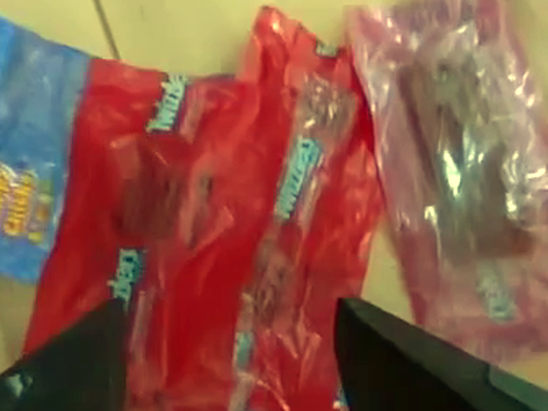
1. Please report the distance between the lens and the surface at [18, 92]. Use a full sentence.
By my estimate, the surface at [18, 92] is 14.4 cm from the camera.
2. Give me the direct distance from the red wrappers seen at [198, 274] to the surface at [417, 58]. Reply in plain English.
Straight-line distance, the red wrappers seen at [198, 274] to the surface at [417, 58]: 9.6 cm.
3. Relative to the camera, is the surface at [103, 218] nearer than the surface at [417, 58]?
Yes
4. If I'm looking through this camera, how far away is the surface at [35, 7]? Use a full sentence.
The distance between the camera and the surface at [35, 7] comes out to 15.8 cm.
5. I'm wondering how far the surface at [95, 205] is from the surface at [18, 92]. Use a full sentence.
The distance from the surface at [18, 92] to the surface at [95, 205] is 4.1 cm.
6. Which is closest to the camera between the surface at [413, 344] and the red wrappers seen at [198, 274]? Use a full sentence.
In the comparison between the surface at [413, 344] and the red wrappers seen at [198, 274], the closer to the camera is the surface at [413, 344].
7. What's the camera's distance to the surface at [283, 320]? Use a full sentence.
Along the camera's viewing axis, the surface at [283, 320] is 14.6 cm out.
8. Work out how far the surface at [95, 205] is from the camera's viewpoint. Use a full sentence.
The distance between the camera and the surface at [95, 205] comes out to 13.6 cm.
